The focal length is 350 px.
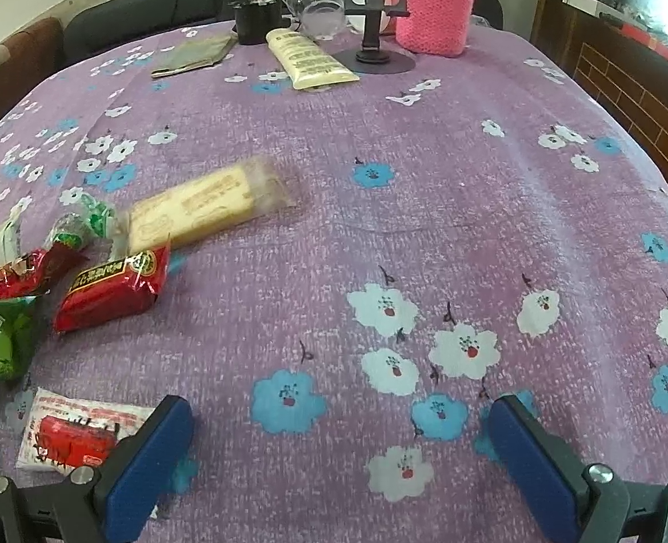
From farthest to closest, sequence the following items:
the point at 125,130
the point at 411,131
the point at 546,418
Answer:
the point at 125,130
the point at 411,131
the point at 546,418

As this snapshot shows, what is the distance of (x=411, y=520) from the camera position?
0.280 ft

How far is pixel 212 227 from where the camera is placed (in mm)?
156

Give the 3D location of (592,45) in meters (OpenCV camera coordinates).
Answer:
(0.778, -0.715, 0.683)

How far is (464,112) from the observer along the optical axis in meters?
0.216

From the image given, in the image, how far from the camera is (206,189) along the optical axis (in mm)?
164

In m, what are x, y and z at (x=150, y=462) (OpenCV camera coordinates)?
(-0.049, 0.049, 0.074)

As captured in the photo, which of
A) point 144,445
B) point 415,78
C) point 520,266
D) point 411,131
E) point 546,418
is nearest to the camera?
point 144,445

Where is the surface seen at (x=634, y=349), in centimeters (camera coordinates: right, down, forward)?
(13.1, 3.1, 10.9)

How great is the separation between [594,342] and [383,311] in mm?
91

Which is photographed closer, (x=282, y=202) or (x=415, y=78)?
(x=282, y=202)

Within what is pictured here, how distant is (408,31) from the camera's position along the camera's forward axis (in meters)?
0.295

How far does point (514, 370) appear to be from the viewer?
112 mm

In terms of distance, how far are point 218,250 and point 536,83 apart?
12.41 inches

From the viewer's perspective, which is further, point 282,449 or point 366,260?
point 366,260

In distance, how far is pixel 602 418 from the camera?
92mm

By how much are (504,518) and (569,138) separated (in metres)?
0.239

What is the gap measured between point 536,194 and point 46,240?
288 millimetres

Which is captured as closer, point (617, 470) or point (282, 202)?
point (617, 470)

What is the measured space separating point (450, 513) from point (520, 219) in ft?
0.439

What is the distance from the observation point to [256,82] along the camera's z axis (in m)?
0.267

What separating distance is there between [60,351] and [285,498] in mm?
120

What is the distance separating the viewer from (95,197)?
18.4 centimetres
